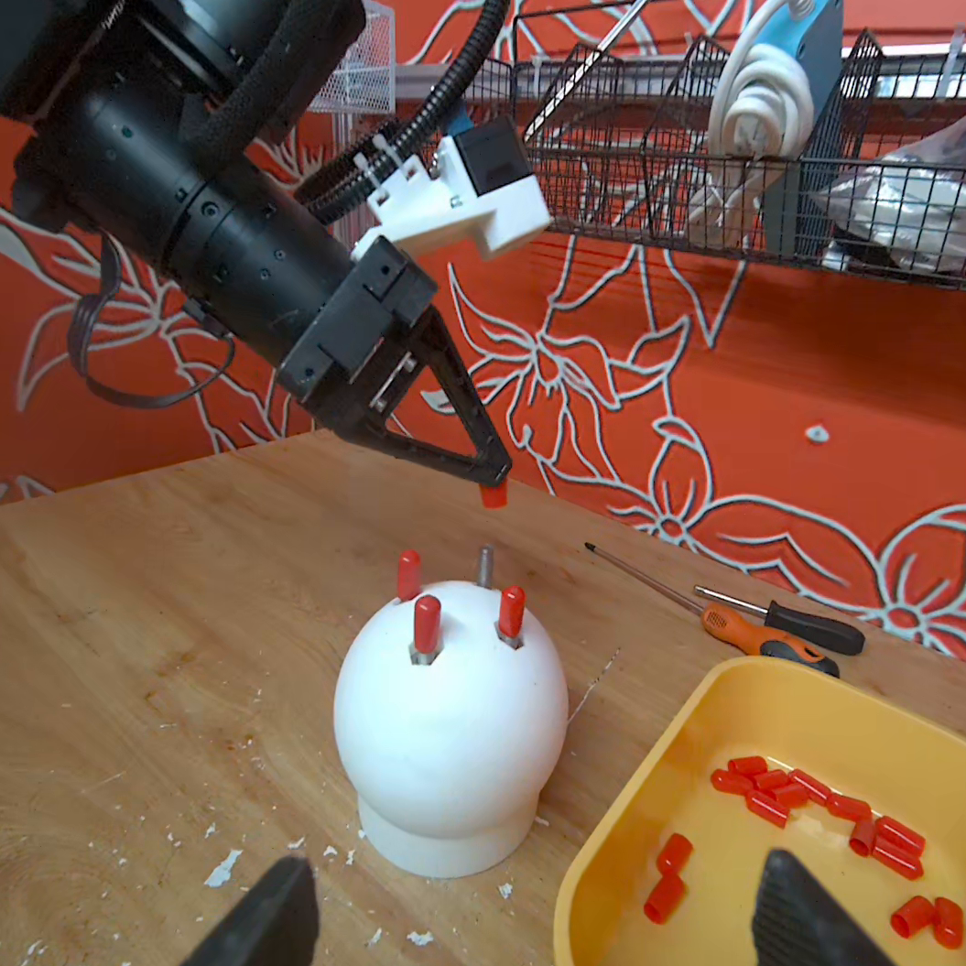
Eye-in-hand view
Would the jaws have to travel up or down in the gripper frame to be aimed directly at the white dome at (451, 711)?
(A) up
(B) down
(B)
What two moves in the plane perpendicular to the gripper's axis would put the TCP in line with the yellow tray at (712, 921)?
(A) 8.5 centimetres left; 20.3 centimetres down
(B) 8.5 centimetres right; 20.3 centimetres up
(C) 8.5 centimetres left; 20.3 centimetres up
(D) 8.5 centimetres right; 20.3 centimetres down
(D)
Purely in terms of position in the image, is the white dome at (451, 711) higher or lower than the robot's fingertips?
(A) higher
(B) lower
(A)
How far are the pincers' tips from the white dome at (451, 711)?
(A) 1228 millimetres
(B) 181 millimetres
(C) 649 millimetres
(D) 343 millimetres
(B)
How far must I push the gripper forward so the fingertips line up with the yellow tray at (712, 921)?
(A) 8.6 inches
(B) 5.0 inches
(B)
